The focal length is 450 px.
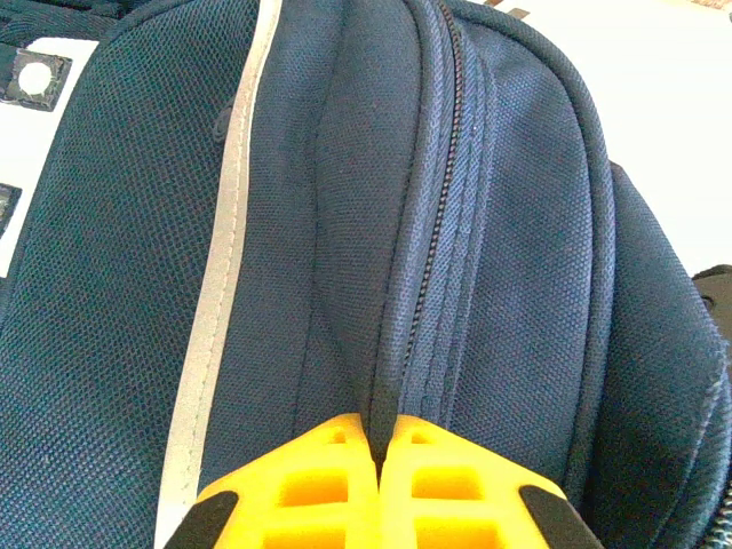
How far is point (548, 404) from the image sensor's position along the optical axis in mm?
96

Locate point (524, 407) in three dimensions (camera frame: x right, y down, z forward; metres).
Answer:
(0.033, 0.029, 0.096)

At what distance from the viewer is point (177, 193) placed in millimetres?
125

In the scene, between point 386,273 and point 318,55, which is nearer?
point 386,273

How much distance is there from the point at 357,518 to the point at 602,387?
0.066 m

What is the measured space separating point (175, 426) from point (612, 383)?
0.106 metres

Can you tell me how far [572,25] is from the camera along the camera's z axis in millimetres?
503

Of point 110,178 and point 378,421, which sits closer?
point 378,421

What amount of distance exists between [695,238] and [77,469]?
628 mm

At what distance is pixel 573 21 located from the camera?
50.5 centimetres

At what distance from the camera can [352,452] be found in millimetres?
74

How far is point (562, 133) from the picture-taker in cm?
10.9

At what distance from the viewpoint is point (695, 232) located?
1.732 feet

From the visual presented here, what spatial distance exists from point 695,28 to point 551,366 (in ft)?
2.412

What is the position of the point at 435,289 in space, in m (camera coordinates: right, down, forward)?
(0.013, 0.003, 0.089)

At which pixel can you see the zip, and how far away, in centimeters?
(429,263), 8.9 centimeters

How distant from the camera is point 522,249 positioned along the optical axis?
0.103 m
